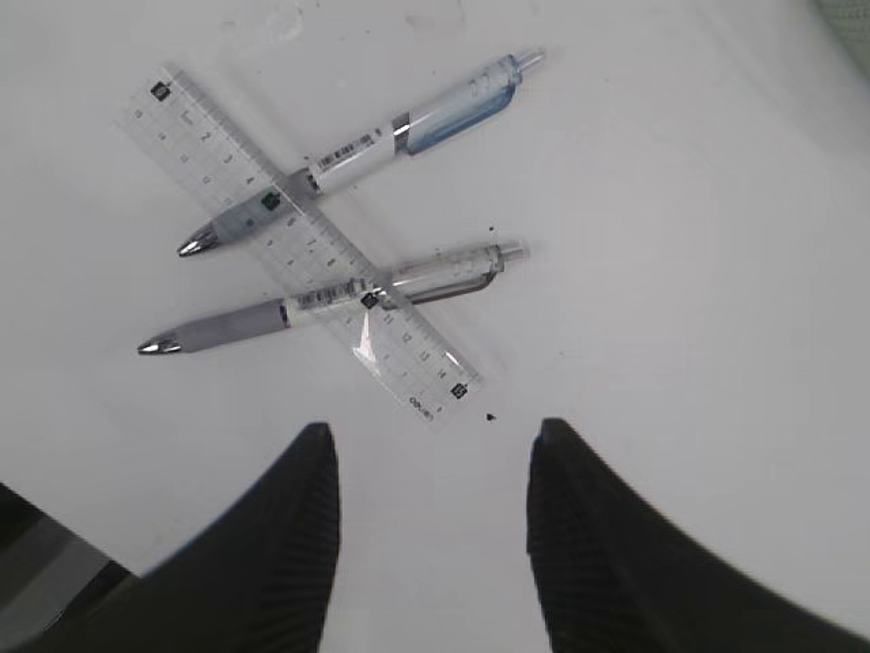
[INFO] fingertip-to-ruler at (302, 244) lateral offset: 4 centimeters left.
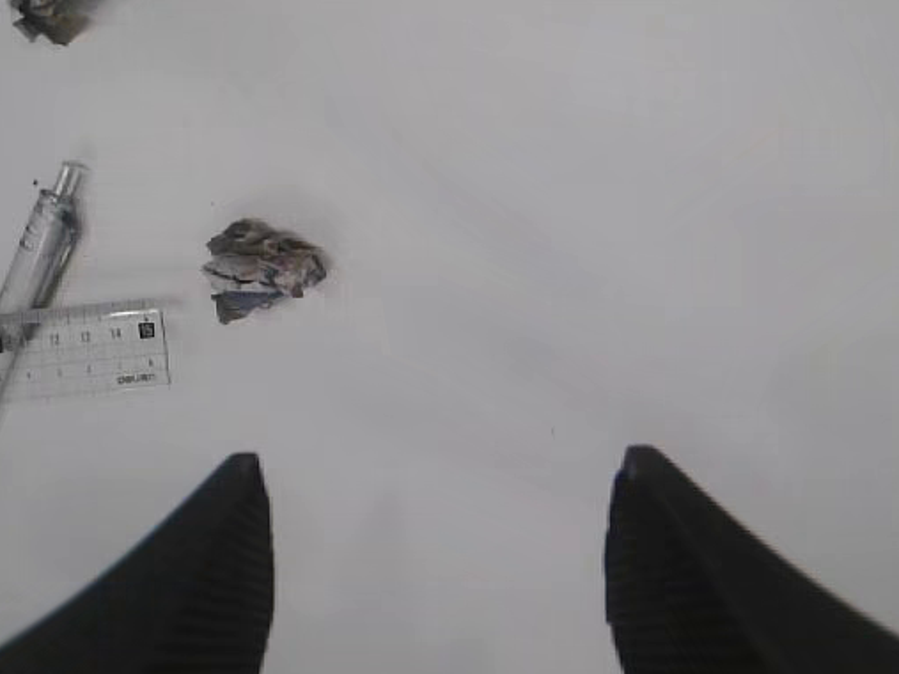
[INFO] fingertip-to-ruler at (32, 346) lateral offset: 13 centimeters left.
